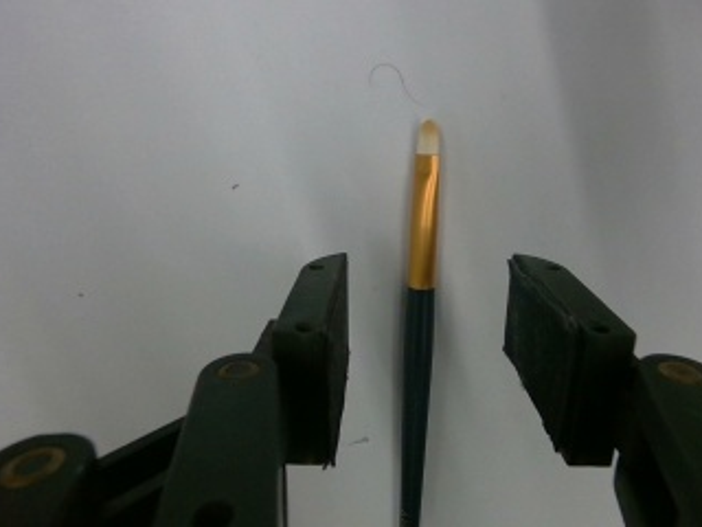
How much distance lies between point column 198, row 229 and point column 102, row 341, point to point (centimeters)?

4.3

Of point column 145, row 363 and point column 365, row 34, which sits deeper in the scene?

point column 145, row 363

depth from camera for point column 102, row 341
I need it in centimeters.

13.9

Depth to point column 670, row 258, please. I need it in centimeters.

13.1

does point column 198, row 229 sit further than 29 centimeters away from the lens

Nope

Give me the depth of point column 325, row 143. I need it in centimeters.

12.6

